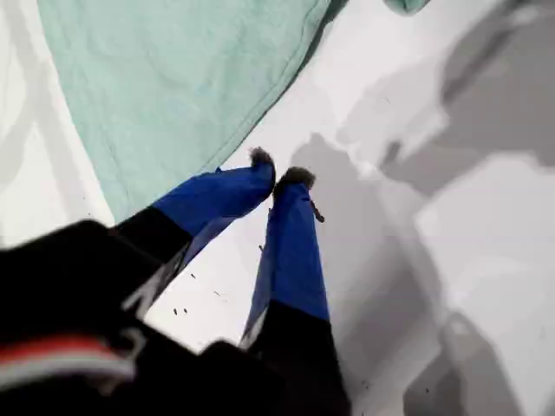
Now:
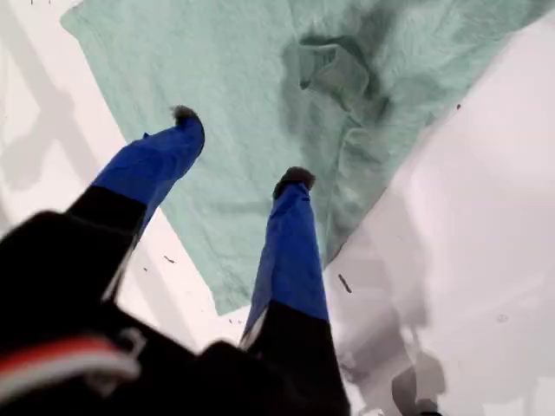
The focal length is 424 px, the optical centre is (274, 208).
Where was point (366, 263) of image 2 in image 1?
[343, 195]
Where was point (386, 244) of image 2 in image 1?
[368, 156]
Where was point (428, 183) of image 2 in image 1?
[418, 28]
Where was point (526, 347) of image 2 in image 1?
out of view
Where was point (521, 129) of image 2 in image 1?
out of view
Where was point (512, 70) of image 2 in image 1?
out of view
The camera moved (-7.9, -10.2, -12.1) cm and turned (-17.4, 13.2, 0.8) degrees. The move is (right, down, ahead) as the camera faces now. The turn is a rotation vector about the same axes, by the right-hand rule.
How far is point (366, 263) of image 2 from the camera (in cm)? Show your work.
In image 1: (343, 195)
Lens distortion: small
With the camera's turn undone = (343, 195) rotated by (17.4, -13.2, -0.8) degrees = (244, 61)
Parallax in y = 61 - 263 = -202 px
Pixels from centre = 61 - 208 = -147 px
Depth = (focal length × move down - pixels from centre × move ahead) / parallax = (424 × (-10.2) - (-147) × (-12.1)) / (-202) = (-4324.8 - 1778.7) / (-202) = -6103.5 / (-202) = 30.2 cm
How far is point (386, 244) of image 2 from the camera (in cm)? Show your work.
In image 1: (368, 156)
Lens distortion: small
With the camera's turn undone = (368, 156) rotated by (17.4, -13.2, -0.8) degrees = (270, 18)
Parallax in y = 18 - 244 = -226 px
Pixels from centre = 18 - 208 = -190 px
Depth = (focal length × move down - pixels from centre × move ahead) / parallax = (424 × (-10.2) - (-190) × (-12.1)) / (-226) = (-4324.8 - 2299) / (-226) = -6623.8 / (-226) = 29.3 cm
